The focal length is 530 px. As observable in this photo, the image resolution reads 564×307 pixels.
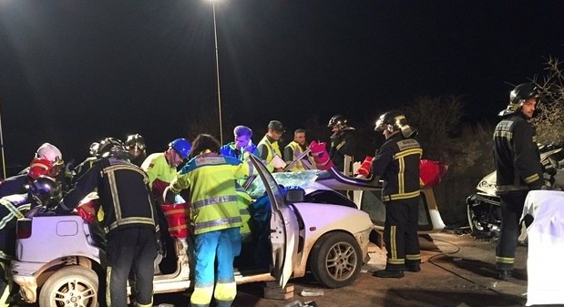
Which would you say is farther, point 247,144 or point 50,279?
point 247,144

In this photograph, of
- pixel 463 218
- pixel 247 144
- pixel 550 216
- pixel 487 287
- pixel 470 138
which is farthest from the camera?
pixel 470 138

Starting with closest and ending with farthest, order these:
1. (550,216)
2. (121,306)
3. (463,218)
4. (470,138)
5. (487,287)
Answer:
(550,216)
(121,306)
(487,287)
(463,218)
(470,138)

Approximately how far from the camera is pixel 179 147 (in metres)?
5.63

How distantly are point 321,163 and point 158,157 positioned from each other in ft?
8.92

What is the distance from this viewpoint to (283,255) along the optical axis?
492 cm

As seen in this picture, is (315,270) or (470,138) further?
(470,138)

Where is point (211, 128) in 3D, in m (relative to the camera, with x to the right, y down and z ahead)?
(-3.51, -1.23, 26.23)

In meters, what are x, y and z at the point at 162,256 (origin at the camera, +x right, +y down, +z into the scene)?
(-1.20, 1.03, 5.26)

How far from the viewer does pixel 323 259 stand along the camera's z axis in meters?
5.73

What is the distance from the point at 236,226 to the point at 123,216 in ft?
3.55

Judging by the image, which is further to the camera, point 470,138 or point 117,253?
point 470,138

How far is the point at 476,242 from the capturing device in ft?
26.4

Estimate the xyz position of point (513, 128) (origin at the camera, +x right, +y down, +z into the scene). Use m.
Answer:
(2.57, -0.27, 5.91)

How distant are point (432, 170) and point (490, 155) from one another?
800 cm

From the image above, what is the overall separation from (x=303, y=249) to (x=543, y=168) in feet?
12.5

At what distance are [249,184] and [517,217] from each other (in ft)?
10.0

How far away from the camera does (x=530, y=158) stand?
5812mm

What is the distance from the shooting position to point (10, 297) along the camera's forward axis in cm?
515

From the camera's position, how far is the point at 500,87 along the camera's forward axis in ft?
122

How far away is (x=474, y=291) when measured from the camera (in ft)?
18.5

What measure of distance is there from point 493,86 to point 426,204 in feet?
115

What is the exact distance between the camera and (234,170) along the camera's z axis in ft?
17.2
